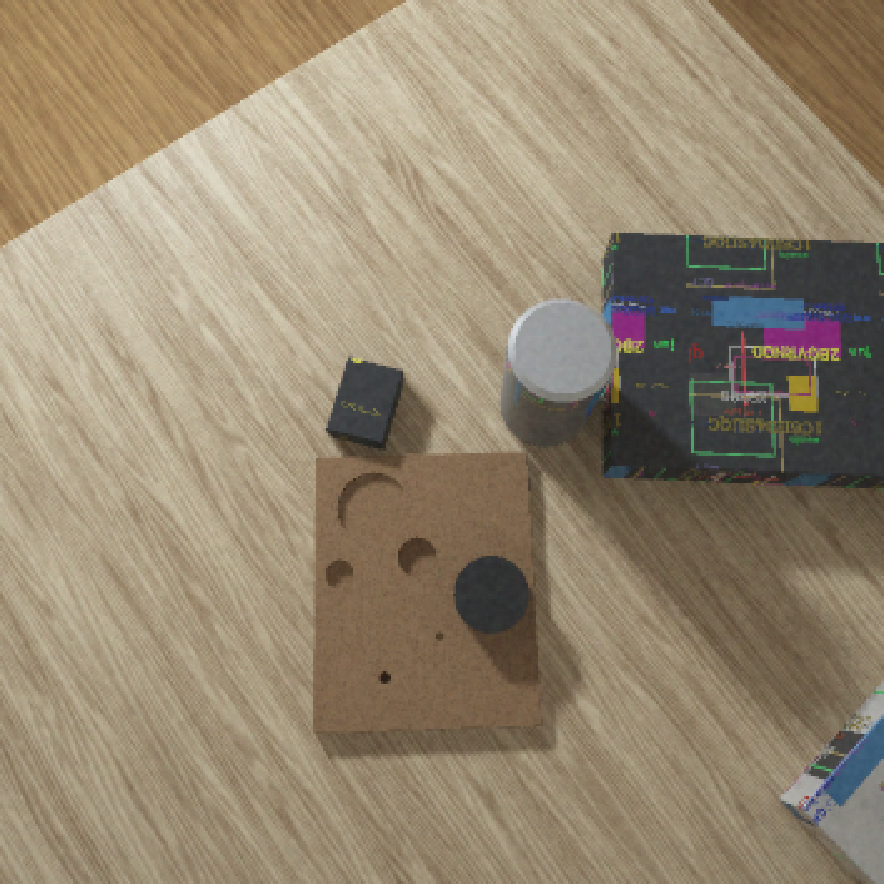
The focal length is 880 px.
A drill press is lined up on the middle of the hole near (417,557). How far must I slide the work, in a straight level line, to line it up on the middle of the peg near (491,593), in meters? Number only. 0.06
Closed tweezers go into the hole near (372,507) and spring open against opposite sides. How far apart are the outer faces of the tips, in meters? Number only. 0.05
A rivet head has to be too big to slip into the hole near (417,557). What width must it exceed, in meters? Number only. 0.03
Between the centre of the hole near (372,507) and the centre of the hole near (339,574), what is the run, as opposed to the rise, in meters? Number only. 0.05
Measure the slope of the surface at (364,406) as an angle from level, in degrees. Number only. 0
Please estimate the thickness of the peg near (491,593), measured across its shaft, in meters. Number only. 0.05
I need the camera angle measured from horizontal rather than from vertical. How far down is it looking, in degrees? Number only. 76
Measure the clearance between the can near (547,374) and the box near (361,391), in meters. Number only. 0.07
